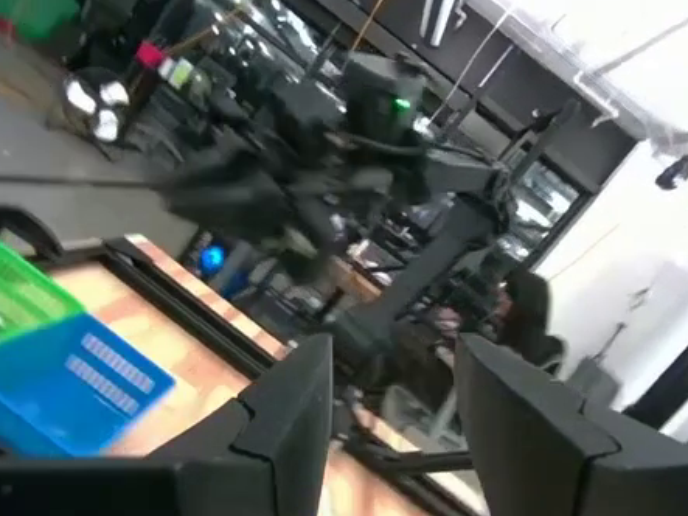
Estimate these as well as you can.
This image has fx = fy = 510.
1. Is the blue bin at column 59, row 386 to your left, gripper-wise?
Yes
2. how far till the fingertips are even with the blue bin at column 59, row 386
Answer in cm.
29.1 cm along the approach axis.
